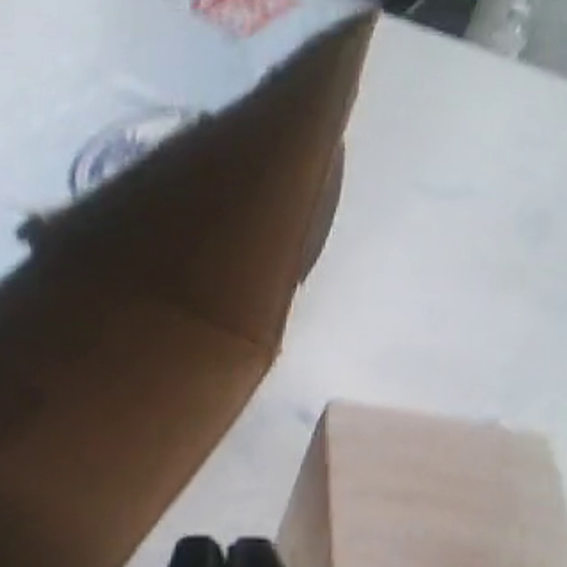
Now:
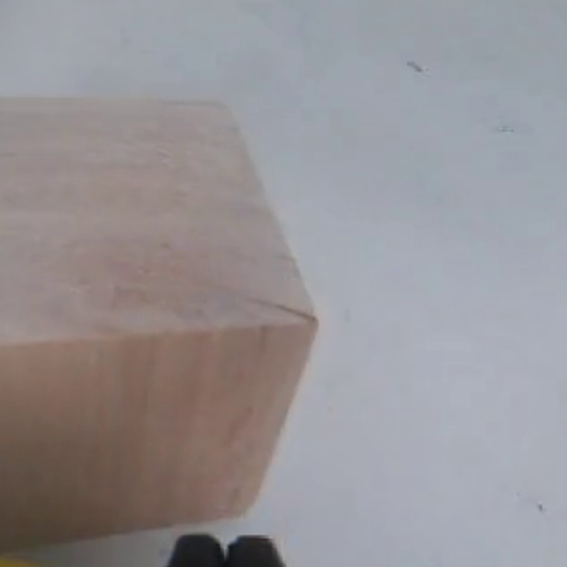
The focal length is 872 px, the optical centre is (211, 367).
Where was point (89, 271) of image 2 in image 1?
[441, 565]
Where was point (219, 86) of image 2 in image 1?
[507, 375]
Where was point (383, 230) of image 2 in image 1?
out of view
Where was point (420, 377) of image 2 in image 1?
out of view
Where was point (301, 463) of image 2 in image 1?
out of view
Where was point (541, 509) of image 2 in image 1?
out of view
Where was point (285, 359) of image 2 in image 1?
out of view
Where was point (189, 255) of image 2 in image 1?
out of view
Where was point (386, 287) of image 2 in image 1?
out of view
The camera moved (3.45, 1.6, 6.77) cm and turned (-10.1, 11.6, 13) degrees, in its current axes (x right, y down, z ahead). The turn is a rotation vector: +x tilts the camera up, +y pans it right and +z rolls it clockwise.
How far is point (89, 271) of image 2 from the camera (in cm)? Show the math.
Match in image 1: (441, 565)
Lens distortion: small
Without the rotation = (441, 565) rotated by (10.1, -11.6, -13) degrees = (277, 371)
Parallax in x = 277 - 89 = 188 px
Pixels from centre = 277 - 211 = 66 px
Depth = (focal length * move right - pixels from centre * move ahead) / parallax = (872 * 3.45 - 66 * 6.77) / 188 = (3008.4 - 446.82) / 188 = 2561.58 / 188 = 13.6 cm
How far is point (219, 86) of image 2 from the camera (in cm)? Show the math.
Match in image 1: (507, 375)
Lens distortion: small
Without the rotation = (507, 375) rotated by (10.1, -11.6, -13) degrees = (302, 178)
Parallax in y = 178 - 86 = 92 px
Pixels from centre = 178 - 367 = -189 px
Depth = (focal length * move down - pixels from centre * move ahead) / parallax = (872 * 1.6 - (-189) * 6.77) / 92 = (1395.2 - (-1279.53)) / 92 = 2674.73 / 92 = 29.1 cm
